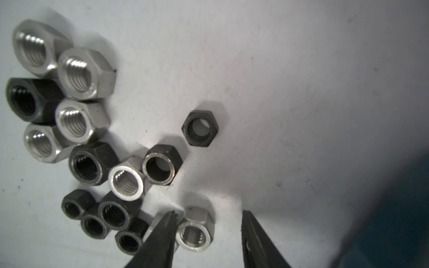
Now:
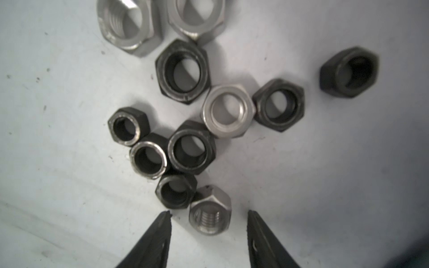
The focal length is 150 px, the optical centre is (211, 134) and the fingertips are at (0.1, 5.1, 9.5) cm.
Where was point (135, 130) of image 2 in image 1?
[78, 208]
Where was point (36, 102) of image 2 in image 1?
[23, 202]
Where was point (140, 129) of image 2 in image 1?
[82, 206]
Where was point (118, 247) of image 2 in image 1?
out of view
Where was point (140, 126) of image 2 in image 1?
[81, 204]
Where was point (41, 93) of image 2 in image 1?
[23, 195]
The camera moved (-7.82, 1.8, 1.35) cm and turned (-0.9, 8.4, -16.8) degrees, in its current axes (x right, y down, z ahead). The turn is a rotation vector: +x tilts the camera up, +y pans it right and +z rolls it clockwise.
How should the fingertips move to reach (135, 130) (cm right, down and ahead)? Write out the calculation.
Match in image 1: (78, 208)
Lens distortion: small
Corrected for the turn = (78, 208) rotated by (0.9, -8.4, 16.8) degrees = (14, 166)
Disparity in x = 14 − 135 = -121 px
Pixels from centre = 14 − 211 = -197 px
Depth = (focal length × move right − pixels from centre × move ahead) / disparity = (150 × (-7.82) − (-197) × 1.35) / (-121) = (-1173 − (-265.95)) / (-121) = -907.05 / (-121) = 7.5 cm
Right of the camera = (x − centre x) × depth / focal length = (135 − 211) × 7.5 / 150 = -3.8 cm
Down from the camera = (y − centre y) × depth / focal length = (130 − 134) × 7.5 / 150 = -0.2 cm
From the fingertips = (right, down, depth) − fingertips = (-3.8, -0.2, 7.5) − (0.1, 5.1, 9.5) = (-3.9, -5.3, -2.0) cm
Between the fingers? no
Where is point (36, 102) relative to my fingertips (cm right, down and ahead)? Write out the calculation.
Match in image 1: (23, 202)
Lens distortion: small
Corrected for the turn = (23, 202) rotated by (0.9, -8.4, 16.8) degrees = (-62, 141)
Disparity in x = -62 − 36 = -98 px
Pixels from centre = -62 − 211 = -273 px
Depth = (focal length × move right − pixels from centre × move ahead) / disparity = (150 × (-7.82) − (-273) × 1.35) / (-98) = (-1173 − (-368.55)) / (-98) = -804.45 / (-98) = 8.2 cm
Right of the camera = (x − centre x) × depth / focal length = (36 − 211) × 8.2 / 150 = -9.6 cm
Down from the camera = (y − centre y) × depth / focal length = (102 − 134) × 8.2 / 150 = -1.7 cm
From the fingertips = (right, down, depth) − fingertips = (-9.6, -1.7, 8.2) − (0.1, 5.1, 9.5) = (-9.7, -6.8, -1.3) cm
Between the fingers? no
